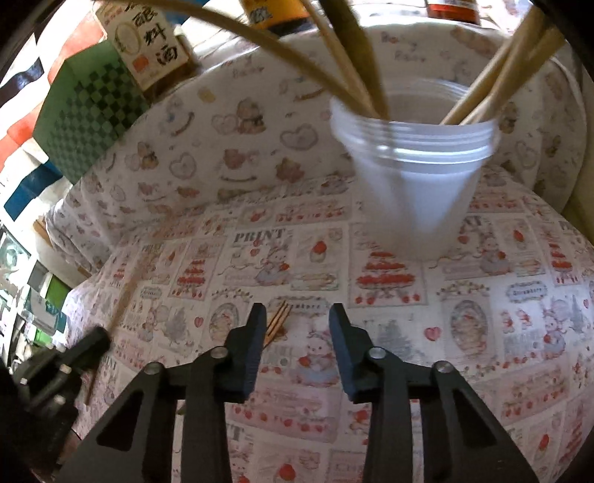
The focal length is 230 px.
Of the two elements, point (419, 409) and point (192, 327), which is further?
point (192, 327)

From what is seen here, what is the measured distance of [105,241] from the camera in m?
0.364

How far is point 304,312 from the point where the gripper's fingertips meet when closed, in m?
0.024

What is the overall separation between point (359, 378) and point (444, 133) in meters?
0.096

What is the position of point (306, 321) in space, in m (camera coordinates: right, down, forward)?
(0.006, 0.048, 0.148)

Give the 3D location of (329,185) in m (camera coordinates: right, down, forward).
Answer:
(0.033, -0.066, 0.223)

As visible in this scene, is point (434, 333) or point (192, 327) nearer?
point (434, 333)

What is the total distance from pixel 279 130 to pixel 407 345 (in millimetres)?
200

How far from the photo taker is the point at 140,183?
0.238m

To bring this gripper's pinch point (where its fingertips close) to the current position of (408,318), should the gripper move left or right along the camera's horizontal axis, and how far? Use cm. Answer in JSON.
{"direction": "right", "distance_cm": 6.9}

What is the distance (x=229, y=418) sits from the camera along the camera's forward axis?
0.391 ft

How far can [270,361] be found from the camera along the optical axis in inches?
5.45

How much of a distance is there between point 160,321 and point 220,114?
206 millimetres

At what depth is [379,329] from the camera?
5.08 inches

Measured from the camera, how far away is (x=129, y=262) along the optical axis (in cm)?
27.5

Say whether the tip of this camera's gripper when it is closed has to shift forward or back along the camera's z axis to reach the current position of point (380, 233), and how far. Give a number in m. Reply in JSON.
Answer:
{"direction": "forward", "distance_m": 0.022}

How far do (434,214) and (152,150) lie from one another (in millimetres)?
273

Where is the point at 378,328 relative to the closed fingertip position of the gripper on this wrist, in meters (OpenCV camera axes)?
(0.050, 0.012, 0.000)

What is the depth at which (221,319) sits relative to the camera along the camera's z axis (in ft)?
0.558

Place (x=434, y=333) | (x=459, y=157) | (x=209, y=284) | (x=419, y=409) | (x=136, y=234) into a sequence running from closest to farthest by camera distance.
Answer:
1. (x=459, y=157)
2. (x=419, y=409)
3. (x=434, y=333)
4. (x=209, y=284)
5. (x=136, y=234)

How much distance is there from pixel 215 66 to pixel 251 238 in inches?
6.68

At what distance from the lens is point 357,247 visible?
0.170 m

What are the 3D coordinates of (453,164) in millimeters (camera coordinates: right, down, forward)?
(66, -36, 74)

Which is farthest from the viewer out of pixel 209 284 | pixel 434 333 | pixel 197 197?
pixel 197 197

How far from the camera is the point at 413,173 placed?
0.087m

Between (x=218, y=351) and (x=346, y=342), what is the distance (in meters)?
0.051

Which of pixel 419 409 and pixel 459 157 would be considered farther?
pixel 419 409
